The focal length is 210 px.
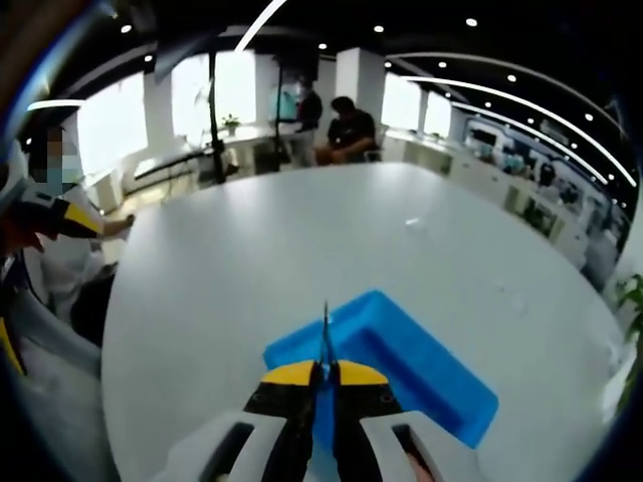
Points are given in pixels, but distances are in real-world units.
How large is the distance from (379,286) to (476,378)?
6.95 inches

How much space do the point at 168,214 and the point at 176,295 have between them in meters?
0.312

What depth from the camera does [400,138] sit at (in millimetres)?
2473

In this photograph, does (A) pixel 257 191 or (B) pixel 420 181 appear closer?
(A) pixel 257 191

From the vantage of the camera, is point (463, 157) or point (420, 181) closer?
point (420, 181)

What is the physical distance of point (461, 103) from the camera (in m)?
3.854

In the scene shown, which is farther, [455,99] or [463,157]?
[455,99]

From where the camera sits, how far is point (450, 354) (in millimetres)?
140

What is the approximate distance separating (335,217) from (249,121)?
391.1 cm

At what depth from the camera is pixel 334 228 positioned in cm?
38.8

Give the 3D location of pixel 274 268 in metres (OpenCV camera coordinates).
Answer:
(-0.070, 0.016, 0.294)

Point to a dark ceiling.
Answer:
(482,41)

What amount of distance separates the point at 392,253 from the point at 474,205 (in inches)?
20.08

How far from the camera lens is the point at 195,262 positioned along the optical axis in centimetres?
29.2

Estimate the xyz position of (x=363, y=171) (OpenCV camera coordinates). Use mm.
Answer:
(142, -314, 727)

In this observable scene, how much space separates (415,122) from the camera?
13.568 ft

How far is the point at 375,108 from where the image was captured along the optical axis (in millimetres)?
3047

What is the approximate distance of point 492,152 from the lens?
3.115 meters
